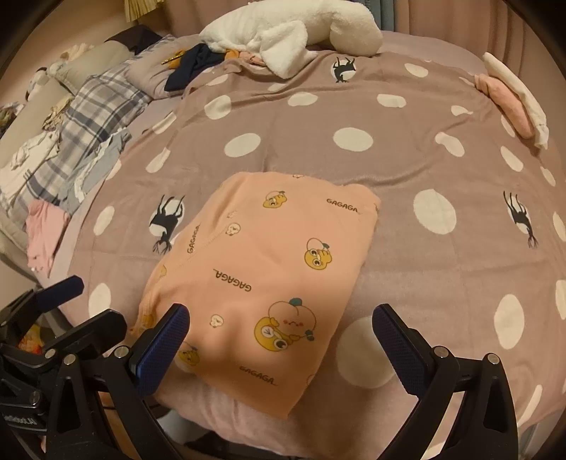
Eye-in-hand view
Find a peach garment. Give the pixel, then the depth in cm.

(261, 279), 18cm

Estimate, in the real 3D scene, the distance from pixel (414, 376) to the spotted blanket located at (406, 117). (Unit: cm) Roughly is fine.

approx. 44cm

